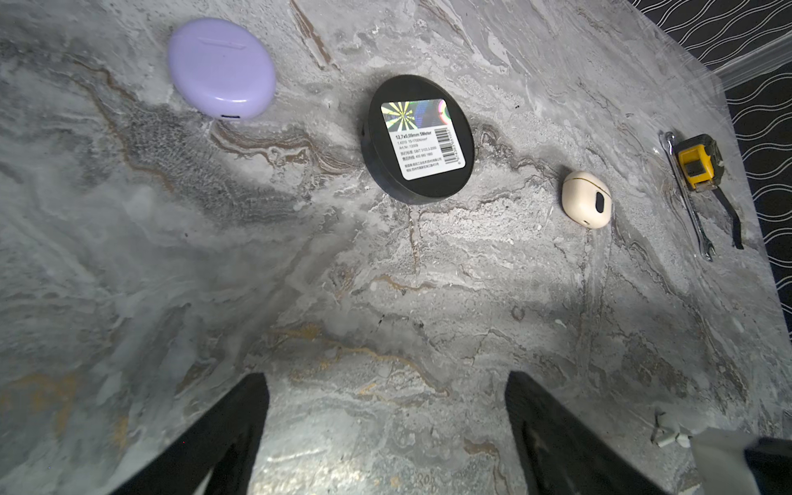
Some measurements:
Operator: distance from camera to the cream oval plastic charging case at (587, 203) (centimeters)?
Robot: Somewhere near 25.4 centimeters.
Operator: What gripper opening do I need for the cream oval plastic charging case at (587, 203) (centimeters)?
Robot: Just about 4.9 centimeters.
